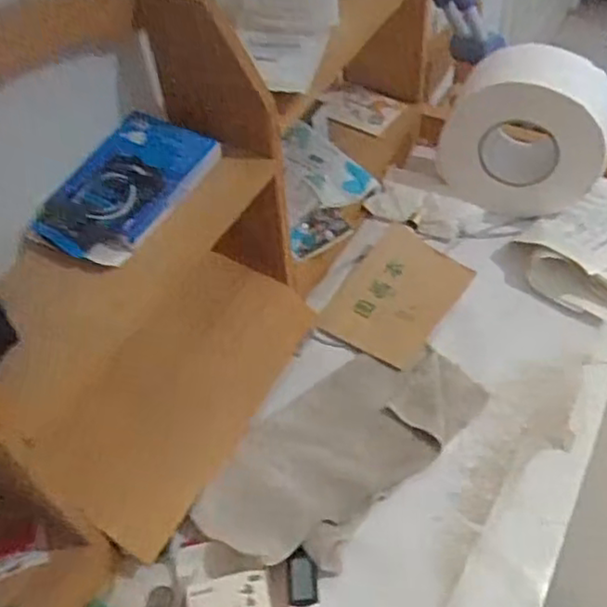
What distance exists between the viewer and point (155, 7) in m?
0.585

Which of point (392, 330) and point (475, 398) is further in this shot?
point (392, 330)

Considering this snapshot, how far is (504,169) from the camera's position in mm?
901

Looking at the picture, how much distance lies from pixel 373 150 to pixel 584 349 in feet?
1.398

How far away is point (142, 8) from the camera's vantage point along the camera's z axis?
1.942 feet

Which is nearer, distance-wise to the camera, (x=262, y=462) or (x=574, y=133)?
(x=262, y=462)

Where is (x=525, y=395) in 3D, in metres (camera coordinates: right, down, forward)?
(0.249, 0.103, 0.765)

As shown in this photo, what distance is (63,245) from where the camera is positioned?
569mm

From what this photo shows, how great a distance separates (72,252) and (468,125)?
534mm

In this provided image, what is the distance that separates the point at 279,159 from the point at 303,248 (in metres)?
0.193

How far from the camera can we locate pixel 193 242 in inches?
29.80

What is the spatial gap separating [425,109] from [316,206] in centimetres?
32.7

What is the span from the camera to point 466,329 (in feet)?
2.681

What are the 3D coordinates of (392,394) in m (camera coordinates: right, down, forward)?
(0.099, 0.102, 0.763)

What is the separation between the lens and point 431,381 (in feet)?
2.529

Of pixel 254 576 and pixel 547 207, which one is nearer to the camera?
pixel 254 576

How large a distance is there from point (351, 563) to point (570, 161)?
0.569 m

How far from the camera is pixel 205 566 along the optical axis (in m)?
0.649

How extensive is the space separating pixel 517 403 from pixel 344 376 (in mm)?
195

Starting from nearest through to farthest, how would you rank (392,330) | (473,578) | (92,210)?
(92,210) < (473,578) < (392,330)

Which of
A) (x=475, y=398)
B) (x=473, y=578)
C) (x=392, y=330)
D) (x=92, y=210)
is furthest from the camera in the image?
(x=392, y=330)

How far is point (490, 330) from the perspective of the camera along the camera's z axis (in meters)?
0.815

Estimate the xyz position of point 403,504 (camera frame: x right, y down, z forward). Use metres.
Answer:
(0.100, 0.202, 0.689)
